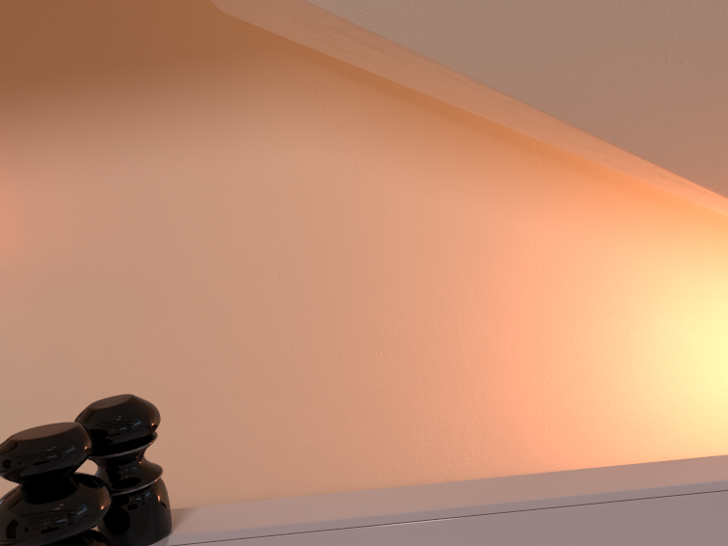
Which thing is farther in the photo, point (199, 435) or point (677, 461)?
point (199, 435)

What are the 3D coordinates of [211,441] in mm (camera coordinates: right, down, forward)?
(-503, 556, 2801)

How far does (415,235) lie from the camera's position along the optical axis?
2673 millimetres

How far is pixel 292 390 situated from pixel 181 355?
1.24 ft

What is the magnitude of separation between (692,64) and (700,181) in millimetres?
281

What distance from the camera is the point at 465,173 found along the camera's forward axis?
2644 mm

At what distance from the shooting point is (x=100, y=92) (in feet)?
8.71

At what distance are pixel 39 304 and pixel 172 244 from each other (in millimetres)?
484

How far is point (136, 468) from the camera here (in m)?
1.17

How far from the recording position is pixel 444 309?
8.87ft

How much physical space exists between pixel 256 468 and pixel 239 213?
2.77 feet

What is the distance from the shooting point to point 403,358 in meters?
2.73

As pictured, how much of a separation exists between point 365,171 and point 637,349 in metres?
1.02

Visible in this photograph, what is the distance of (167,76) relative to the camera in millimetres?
2643

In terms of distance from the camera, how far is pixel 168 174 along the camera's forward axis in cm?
267

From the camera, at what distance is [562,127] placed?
1676 mm

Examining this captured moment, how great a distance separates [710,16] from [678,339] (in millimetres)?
1444

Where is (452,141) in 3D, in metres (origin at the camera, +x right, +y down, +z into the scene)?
(0.27, -0.40, 2.63)

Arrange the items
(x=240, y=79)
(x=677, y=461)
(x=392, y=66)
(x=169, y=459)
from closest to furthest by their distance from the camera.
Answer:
1. (x=677, y=461)
2. (x=392, y=66)
3. (x=240, y=79)
4. (x=169, y=459)

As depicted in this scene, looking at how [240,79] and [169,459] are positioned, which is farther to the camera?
[169,459]

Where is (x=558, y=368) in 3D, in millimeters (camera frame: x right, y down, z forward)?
(618, 305, 2721)

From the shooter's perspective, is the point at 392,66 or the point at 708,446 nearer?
the point at 392,66

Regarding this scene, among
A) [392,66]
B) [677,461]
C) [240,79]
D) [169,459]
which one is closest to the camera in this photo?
[677,461]
